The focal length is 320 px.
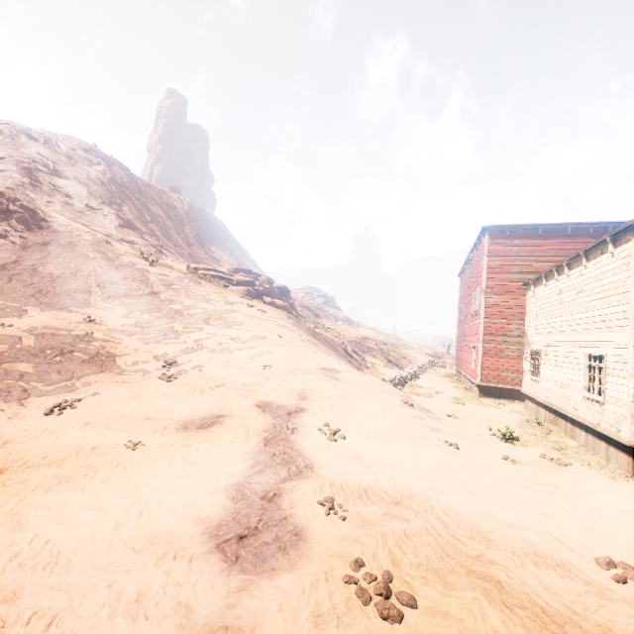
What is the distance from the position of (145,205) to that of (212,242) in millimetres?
27222

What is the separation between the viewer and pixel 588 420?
1090 centimetres

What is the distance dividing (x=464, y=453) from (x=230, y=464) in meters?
6.36

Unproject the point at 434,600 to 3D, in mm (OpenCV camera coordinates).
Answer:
(1416, 3424, 3824)

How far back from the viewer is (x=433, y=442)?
8680 mm

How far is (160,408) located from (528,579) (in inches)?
329

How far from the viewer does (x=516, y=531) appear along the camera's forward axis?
210 inches

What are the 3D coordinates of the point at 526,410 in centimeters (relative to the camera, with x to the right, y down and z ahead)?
(1109, 496, 1678)

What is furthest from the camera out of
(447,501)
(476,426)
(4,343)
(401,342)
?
(401,342)

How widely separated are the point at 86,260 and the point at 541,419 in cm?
2422

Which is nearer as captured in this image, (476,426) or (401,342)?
(476,426)

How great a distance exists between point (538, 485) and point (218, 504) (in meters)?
7.41

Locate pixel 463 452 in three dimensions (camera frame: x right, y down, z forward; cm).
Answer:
(407, 377, 884)

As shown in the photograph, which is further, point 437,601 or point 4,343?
point 4,343

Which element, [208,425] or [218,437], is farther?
[208,425]

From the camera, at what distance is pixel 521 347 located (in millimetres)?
19656

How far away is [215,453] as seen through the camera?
6.75m

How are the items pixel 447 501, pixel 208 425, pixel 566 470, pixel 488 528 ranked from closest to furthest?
pixel 488 528, pixel 447 501, pixel 208 425, pixel 566 470

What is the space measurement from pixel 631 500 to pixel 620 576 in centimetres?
416

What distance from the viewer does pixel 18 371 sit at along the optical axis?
9281 millimetres

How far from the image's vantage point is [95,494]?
530 centimetres

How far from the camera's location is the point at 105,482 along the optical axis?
5.63 m

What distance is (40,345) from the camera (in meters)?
10.4
